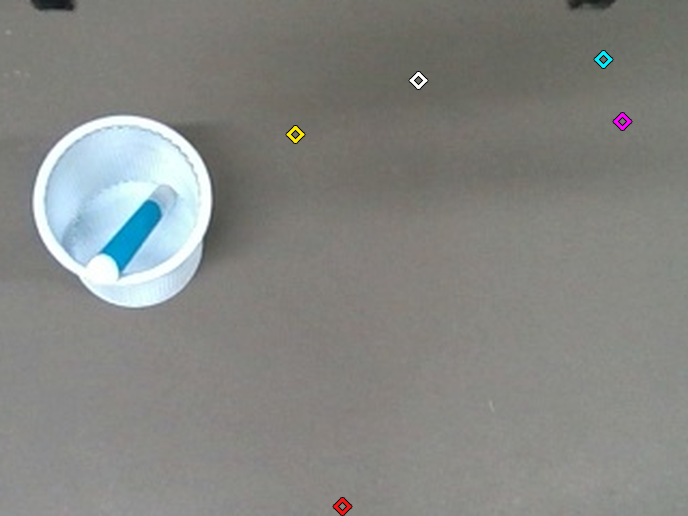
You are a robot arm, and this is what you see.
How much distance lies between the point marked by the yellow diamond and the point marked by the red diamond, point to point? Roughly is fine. roughly 24 centimeters
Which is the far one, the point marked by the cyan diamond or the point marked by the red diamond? the point marked by the cyan diamond
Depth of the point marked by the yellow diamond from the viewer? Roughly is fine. roughly 54 centimeters
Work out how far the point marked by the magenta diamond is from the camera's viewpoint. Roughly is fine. roughly 58 centimeters
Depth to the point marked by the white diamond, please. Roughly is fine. roughly 56 centimeters
